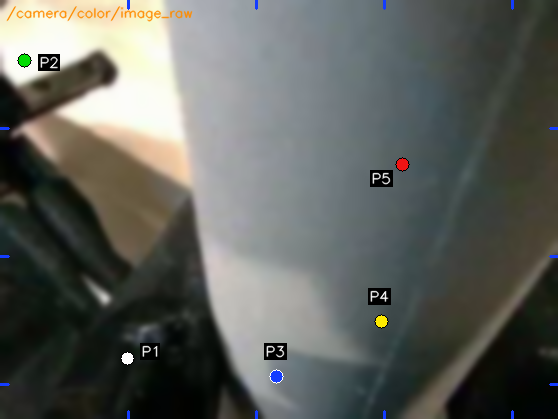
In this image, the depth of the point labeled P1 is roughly 7.1 cm.
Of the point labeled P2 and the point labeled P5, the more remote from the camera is the point labeled P2.
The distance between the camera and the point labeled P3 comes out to 7.6 cm.
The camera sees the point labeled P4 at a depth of 6.1 cm.
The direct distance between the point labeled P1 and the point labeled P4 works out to 3.6 cm.
